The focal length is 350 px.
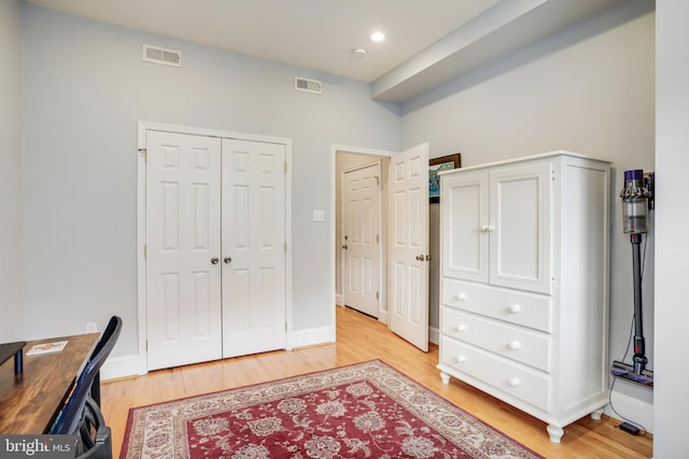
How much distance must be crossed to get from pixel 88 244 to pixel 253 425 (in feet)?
6.29

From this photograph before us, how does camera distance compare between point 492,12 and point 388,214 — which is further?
point 388,214

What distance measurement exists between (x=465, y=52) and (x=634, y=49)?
114cm

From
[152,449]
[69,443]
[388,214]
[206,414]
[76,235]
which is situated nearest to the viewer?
[69,443]

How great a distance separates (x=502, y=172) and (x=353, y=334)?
100 inches

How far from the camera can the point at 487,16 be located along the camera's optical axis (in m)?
2.61

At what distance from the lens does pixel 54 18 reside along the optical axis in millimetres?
2645

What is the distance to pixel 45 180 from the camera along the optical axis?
104 inches

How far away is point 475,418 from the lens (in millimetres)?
2264

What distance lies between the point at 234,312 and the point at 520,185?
2.66m

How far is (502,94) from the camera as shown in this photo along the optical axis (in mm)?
3010

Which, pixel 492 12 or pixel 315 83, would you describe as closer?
pixel 492 12

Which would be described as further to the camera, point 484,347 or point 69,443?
point 484,347

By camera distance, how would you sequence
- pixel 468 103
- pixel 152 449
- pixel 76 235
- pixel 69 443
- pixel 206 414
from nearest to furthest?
pixel 69 443 → pixel 152 449 → pixel 206 414 → pixel 76 235 → pixel 468 103

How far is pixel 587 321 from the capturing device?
2.19 metres

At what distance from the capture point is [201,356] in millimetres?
3201

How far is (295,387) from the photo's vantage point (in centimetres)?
271

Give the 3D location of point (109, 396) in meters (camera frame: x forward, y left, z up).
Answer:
(2.59, 1.74, -1.23)

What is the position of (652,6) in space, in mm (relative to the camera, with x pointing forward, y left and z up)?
(2100, -1853, 1339)

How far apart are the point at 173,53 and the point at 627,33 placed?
3.40 m

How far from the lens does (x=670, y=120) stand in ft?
5.51

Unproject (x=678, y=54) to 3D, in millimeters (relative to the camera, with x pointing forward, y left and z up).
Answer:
(1647, -1576, 827)

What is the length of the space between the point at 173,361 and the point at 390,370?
75.0 inches
